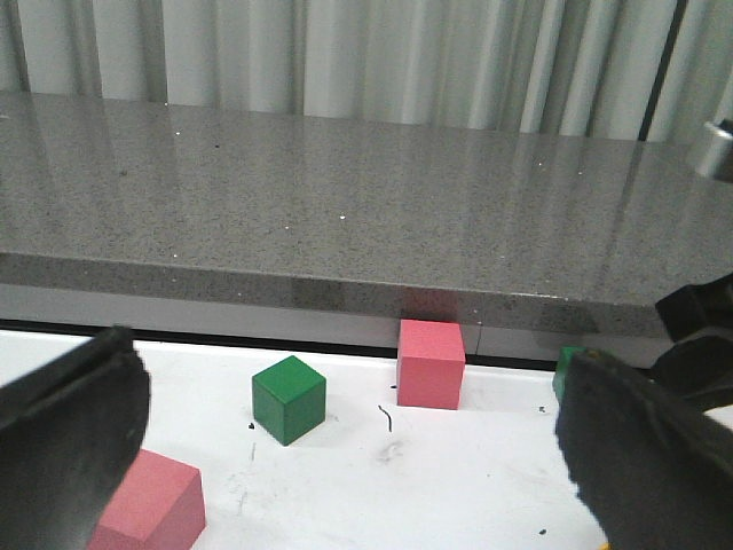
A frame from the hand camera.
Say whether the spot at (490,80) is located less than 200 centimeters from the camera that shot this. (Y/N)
Y
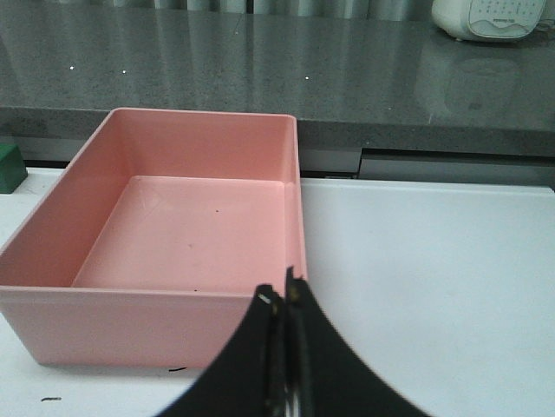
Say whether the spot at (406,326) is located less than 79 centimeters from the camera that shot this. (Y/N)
Y
